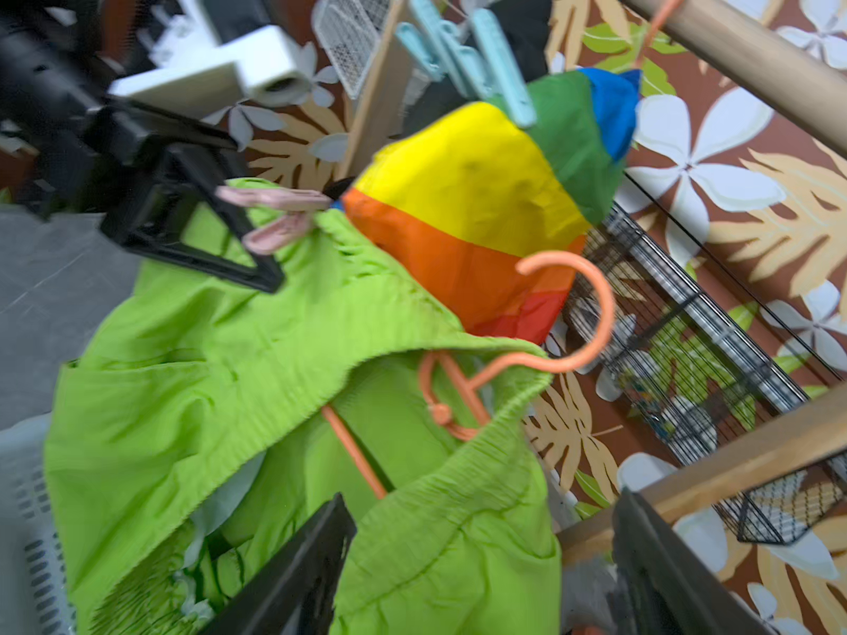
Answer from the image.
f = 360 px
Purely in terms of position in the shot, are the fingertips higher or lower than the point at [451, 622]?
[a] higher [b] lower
a
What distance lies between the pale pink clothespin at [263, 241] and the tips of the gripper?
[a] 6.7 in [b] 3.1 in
a
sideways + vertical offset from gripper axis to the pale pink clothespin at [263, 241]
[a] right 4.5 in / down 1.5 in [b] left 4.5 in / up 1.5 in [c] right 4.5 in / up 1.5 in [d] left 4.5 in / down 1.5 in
b
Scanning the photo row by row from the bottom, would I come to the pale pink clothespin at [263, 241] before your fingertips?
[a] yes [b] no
b
